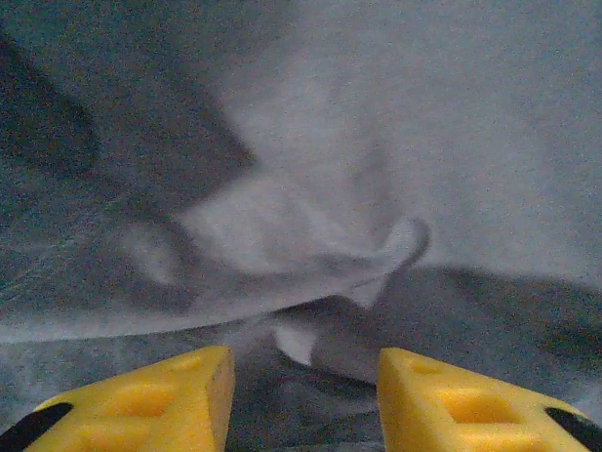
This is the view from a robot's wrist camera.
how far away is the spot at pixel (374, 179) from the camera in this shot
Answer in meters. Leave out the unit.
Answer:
0.20
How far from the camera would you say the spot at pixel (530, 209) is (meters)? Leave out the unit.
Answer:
0.23
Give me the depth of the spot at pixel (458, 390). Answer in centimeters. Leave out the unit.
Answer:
7
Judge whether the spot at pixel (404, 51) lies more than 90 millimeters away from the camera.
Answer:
yep
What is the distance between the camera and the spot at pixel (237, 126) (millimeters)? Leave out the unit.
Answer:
185
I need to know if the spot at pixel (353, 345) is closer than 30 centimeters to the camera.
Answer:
yep
